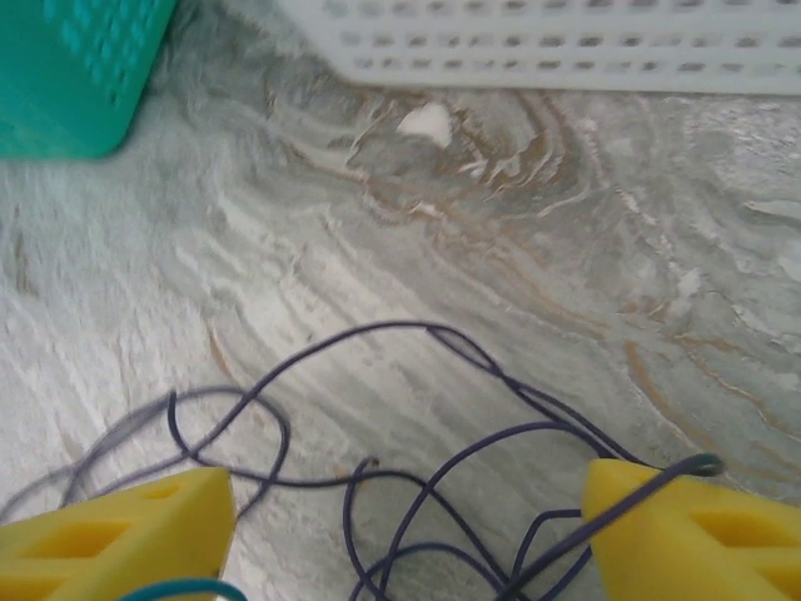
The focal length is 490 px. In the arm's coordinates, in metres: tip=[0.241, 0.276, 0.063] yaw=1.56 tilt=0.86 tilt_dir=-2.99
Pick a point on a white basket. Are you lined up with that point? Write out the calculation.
White basket: pixel (739, 46)
Going straight down, the gripper lands at: (437, 492)
Gap right in the picture: about 0.093 m
Gap up in the picture: about 0.113 m
Picture right, in the arm's axes = (cos(yaw), sin(yaw)) = (cos(1.56), sin(1.56)) = (0.011, 1.000)
Picture up, in the arm's axes = (-sin(yaw), cos(yaw)) = (-1.000, 0.011)
Move = gap right * picture right + gap up * picture up = 0.093 * (0.011, 1.000) + 0.113 * (-1.000, 0.011) = (-0.112, 0.094) m
Target = tip + move = (0.241, 0.276) + (-0.112, 0.094) = (0.129, 0.370) m
Distance to move = sqrt((-0.112)^2 + 0.094^2) = 0.146 m
Lined up (within 0.02 m)? 0.146 >= 0.02, so no
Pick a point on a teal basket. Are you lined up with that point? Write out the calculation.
Teal basket: pixel (76, 56)
Going straight down, the gripper lands at: (437, 492)
Gap right in the picture: about -0.111 m
Gap up in the picture: about 0.138 m
Picture right, in the arm's axes = (cos(yaw), sin(yaw)) = (cos(1.56), sin(1.56)) = (0.011, 1.000)
Picture up, in the arm's axes = (-sin(yaw), cos(yaw)) = (-1.000, 0.011)
Move = gap right * picture right + gap up * picture up = -0.111 * (0.011, 1.000) + 0.138 * (-1.000, 0.011) = (-0.139, -0.109) m
Target = tip + move = (0.241, 0.276) + (-0.139, -0.109) = (0.102, 0.167) m
Distance to move = sqrt((-0.139)^2 + (-0.109)^2) = 0.177 m
Lined up (within 0.02 m)? 0.177 >= 0.02, so no
